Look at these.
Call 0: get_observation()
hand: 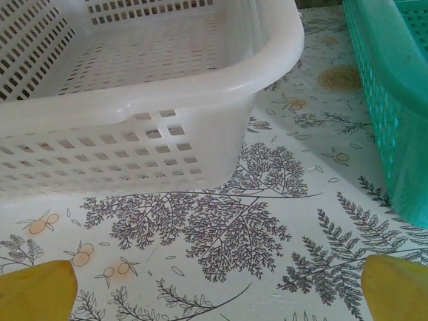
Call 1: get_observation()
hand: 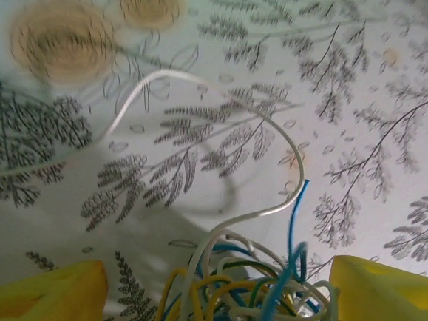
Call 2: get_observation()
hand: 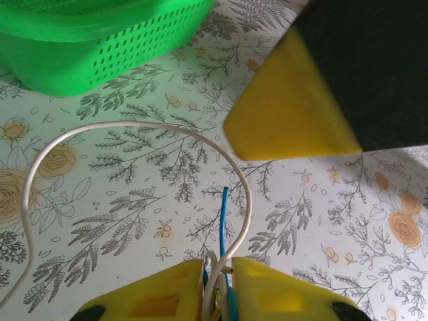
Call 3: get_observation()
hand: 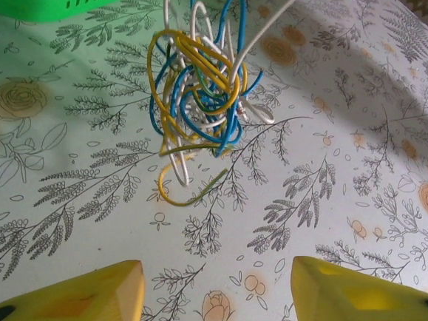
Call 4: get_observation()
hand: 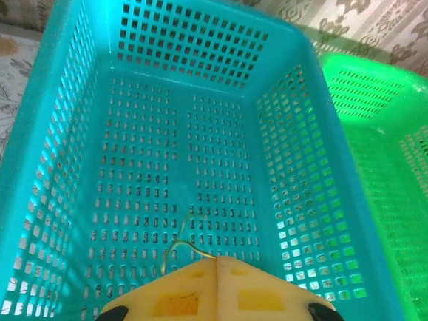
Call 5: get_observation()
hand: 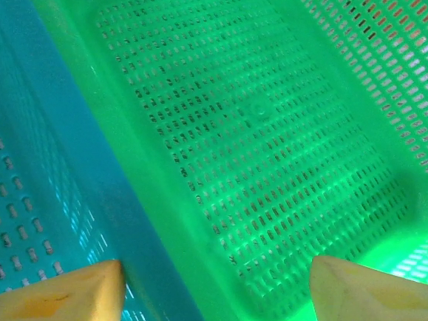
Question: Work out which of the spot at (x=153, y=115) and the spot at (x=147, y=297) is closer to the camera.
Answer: spot at (x=147, y=297)

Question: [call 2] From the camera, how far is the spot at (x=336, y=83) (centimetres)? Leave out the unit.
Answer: 6.9

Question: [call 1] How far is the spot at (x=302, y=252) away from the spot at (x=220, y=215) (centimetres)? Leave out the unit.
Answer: 3.9

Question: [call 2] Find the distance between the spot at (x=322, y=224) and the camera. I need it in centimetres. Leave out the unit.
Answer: 26.5

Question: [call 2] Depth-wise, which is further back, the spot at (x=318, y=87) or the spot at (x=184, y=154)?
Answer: spot at (x=184, y=154)

